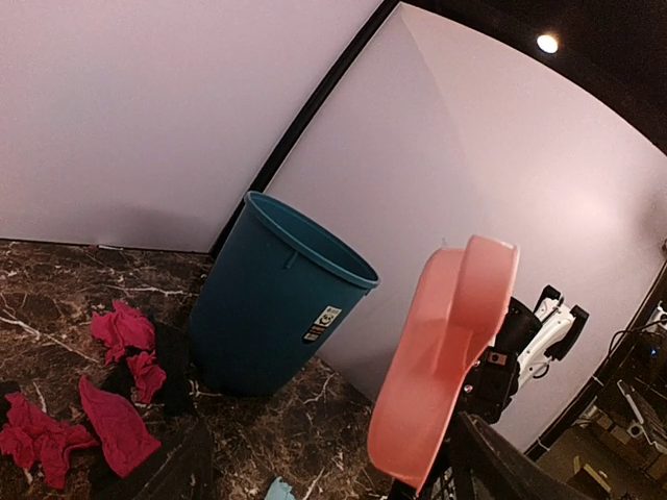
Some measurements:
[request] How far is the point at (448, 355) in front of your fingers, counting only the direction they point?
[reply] 47 mm from the fingertips.
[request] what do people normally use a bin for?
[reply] holding trash
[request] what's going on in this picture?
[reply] a tilted view of a dark marble-patterned surface with a blue-green bin, some crumpled red and black cloths, and a robot arm by a pinkish plastic piece.
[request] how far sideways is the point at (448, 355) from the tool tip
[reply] Best guess: 49 mm to the right.
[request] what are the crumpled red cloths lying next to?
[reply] the bin
